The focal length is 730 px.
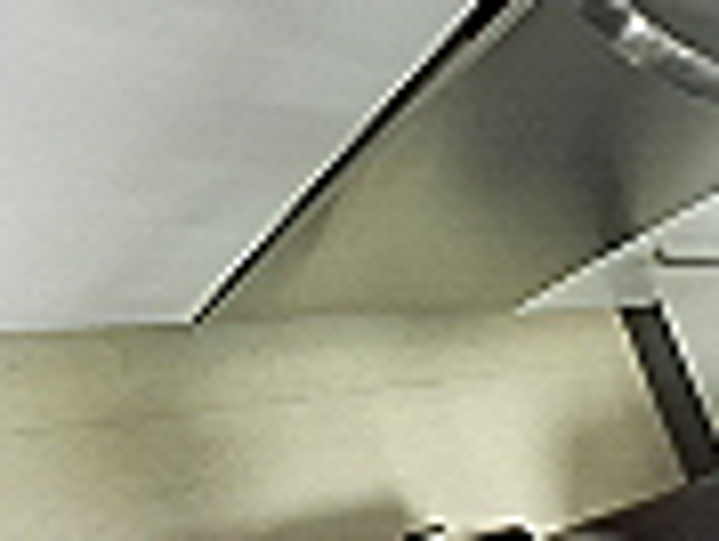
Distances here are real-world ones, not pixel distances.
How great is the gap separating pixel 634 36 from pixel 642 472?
1231mm

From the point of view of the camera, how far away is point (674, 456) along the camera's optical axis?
5.198 ft

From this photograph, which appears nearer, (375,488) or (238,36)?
(238,36)

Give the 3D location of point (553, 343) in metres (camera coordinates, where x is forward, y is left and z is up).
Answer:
(1.538, -0.418, -0.157)

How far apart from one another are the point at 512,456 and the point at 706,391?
516mm

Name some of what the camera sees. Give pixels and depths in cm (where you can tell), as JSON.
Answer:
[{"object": "bar handle", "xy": [698, 60], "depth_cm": 53.6}, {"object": "dishwasher", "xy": [561, 157]}]

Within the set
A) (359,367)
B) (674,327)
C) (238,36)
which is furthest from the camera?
(674,327)

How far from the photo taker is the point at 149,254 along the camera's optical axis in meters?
0.825

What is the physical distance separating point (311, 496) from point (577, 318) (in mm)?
807

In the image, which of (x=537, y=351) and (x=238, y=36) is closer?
(x=238, y=36)

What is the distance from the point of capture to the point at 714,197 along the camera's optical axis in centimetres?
105.0

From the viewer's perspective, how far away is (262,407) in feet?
3.656

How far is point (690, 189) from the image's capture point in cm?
98.0

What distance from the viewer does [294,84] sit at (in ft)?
1.947

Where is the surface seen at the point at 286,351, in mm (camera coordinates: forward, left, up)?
(1181, 111, -128)

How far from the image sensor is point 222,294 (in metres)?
0.959

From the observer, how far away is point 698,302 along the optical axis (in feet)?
5.003

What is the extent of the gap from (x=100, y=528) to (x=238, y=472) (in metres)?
0.186
